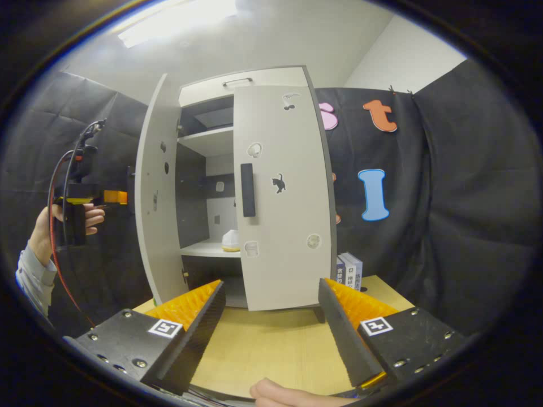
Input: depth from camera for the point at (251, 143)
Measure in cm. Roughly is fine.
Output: 49 cm
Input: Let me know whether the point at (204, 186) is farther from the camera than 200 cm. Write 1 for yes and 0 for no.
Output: 0
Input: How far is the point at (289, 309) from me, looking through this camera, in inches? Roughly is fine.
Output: 26 in
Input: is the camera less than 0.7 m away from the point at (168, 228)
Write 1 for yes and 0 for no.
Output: 1
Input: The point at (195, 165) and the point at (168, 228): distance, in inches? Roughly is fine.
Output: 14 in
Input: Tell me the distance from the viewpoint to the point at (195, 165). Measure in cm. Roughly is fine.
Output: 73 cm
